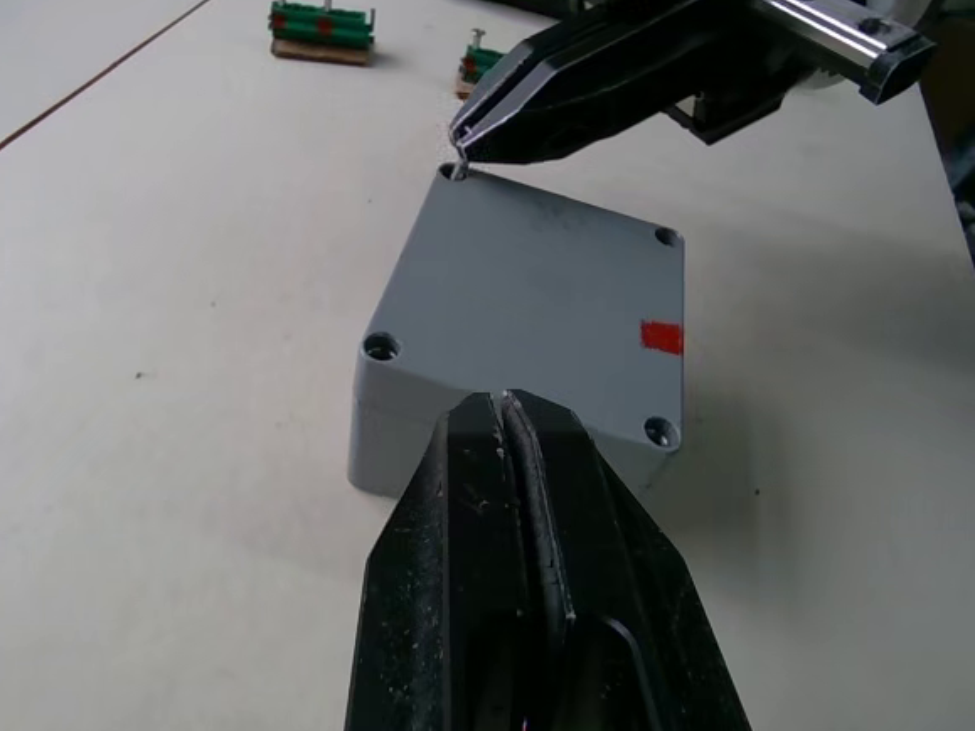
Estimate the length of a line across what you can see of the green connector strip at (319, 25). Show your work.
Real size ≈ 4.7 cm
Edges: (269, 19), (371, 32)
Size in the image = √((371 - 269)² + (32 - 19)²) = 103 px
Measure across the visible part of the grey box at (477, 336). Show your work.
Real size ≈ 7.5 cm
Edges: (367, 331), (681, 346)
Size in the image = √((681 - 367)² + (346 - 331)²) = 314 px
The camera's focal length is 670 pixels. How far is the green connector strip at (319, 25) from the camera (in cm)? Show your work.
Distance = focal length × real size / size in the image = 670 × 4.7 / 103 = 30.6 cm
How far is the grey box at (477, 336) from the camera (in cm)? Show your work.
Distance = focal length × real size / size in the image = 670 × 7.5 / 314 = 16.0 cm
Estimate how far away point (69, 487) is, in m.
0.172
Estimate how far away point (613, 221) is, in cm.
18.1
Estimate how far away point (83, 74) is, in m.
0.278
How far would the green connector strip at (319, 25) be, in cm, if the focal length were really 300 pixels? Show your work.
Distance = focal length × real size / size in the image = 300 × 4.7 / 103 = 13.7 cm
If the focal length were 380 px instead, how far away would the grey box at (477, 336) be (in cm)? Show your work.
Distance = focal length × real size / size in the image = 380 × 7.5 / 314 = 9.1 cm
